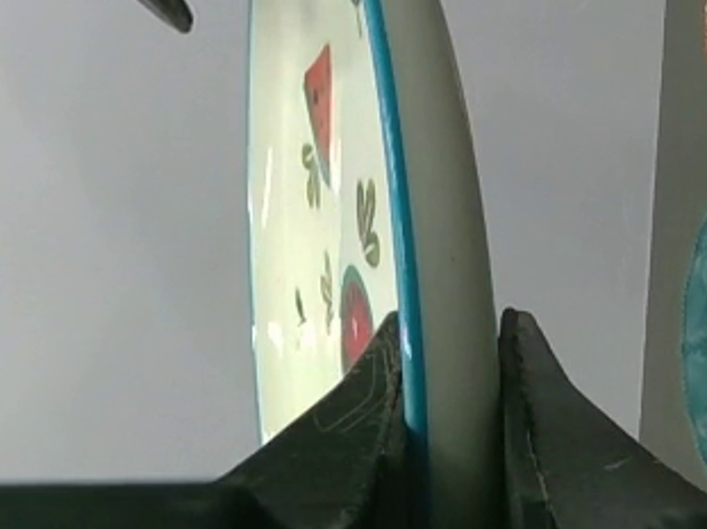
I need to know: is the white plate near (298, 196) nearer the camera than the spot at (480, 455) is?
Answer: no
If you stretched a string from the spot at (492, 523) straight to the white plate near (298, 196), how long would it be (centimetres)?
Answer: Just about 17.3 cm.
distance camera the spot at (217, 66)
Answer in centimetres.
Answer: 67.9 cm, roughly.
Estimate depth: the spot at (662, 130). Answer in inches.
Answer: 26.7 in from the camera.
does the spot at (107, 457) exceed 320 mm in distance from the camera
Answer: yes
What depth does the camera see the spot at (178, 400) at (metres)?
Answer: It's 0.682 m away.
